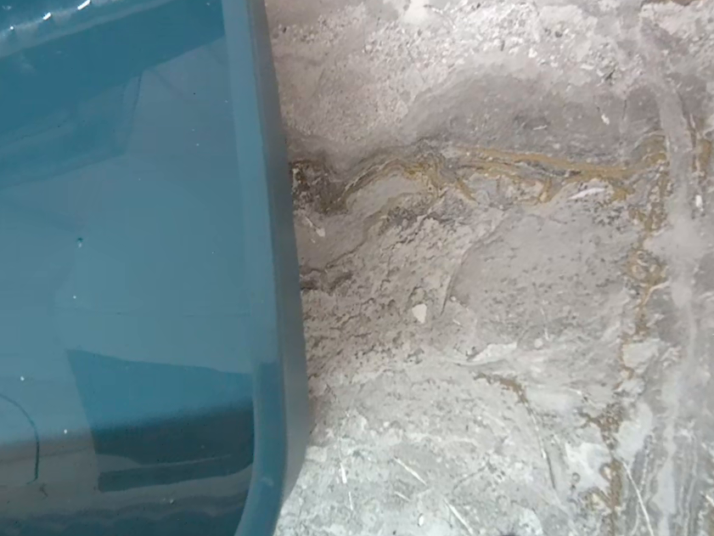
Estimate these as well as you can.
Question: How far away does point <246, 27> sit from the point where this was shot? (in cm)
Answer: Roughly 15.2 centimetres.

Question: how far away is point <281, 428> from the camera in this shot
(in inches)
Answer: Somewhere near 5.4 inches.

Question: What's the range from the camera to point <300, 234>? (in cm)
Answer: It's about 21.7 centimetres away.

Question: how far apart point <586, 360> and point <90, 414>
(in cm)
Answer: The distance is about 18.6 centimetres.

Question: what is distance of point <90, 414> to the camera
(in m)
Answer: 0.225 metres.

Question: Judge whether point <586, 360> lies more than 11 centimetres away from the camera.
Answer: Yes.

